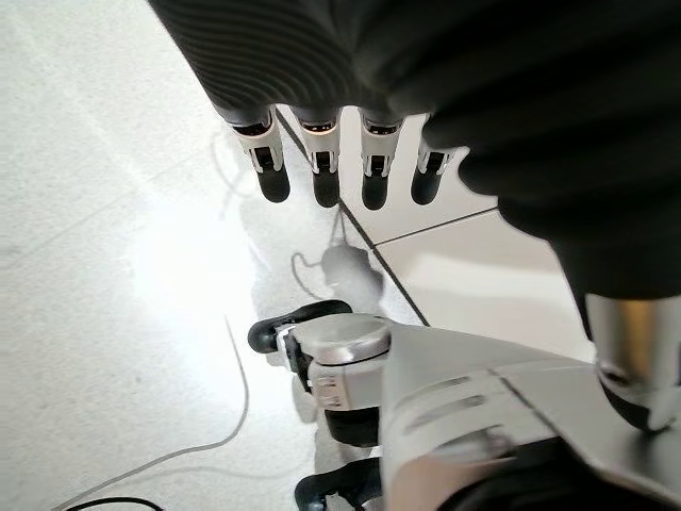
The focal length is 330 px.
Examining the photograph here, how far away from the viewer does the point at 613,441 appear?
11.3 cm

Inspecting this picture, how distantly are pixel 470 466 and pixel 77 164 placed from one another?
0.737 metres

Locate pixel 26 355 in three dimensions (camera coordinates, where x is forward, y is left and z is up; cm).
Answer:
(53.7, 52.1, -13.0)

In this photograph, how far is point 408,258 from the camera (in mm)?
616

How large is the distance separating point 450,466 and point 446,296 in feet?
1.666

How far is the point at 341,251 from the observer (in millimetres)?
672

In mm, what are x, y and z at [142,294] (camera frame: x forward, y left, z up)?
(583, 359, -34)

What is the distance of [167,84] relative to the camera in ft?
2.052

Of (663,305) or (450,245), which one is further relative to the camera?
(450,245)

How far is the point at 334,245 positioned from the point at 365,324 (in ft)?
1.113

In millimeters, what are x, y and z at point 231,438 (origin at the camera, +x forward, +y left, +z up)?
(594, 207, -291)

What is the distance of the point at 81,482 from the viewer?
1.762 feet

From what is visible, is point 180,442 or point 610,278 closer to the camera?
point 610,278

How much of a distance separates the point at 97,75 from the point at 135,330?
46.5 cm

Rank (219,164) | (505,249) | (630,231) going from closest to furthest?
(630,231), (505,249), (219,164)

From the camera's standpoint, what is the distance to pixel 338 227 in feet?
2.215

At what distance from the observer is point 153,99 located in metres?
0.618

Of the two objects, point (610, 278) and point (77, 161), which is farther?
point (77, 161)

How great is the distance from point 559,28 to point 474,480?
13.3cm

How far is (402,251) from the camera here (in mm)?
615

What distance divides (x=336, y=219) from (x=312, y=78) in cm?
59.9

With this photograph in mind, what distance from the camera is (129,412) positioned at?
56.2 centimetres

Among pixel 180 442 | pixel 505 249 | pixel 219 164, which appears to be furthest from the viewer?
pixel 219 164
